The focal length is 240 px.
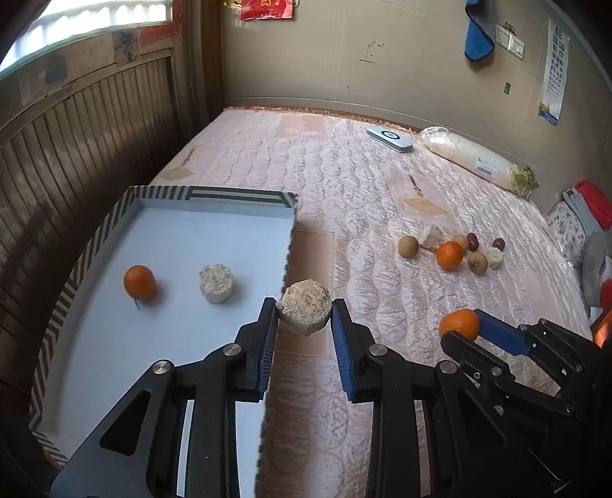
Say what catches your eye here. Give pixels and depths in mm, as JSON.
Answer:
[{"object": "stem", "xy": [137, 304], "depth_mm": 182}, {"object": "striped tray", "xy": [214, 195], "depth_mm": 250}]

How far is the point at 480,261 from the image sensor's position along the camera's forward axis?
225 millimetres

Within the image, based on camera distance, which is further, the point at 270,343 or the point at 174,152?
the point at 174,152

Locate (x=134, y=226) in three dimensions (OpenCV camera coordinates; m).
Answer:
(-0.213, -0.030, 0.243)

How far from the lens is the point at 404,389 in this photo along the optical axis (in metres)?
0.058

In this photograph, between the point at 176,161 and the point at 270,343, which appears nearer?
the point at 270,343

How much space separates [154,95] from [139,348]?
532mm

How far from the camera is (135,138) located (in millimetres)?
363

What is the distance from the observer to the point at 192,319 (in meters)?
0.183

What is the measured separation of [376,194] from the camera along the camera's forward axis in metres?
0.316

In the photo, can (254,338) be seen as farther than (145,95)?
No

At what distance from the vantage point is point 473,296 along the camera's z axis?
21.4 cm

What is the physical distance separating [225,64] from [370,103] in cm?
49.6

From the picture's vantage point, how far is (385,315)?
0.201 meters

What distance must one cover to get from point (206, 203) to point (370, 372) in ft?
0.821

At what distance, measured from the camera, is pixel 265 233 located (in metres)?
0.249

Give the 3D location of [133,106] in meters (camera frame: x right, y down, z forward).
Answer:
(-0.346, -0.294, 0.321)

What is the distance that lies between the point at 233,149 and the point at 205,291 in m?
0.288
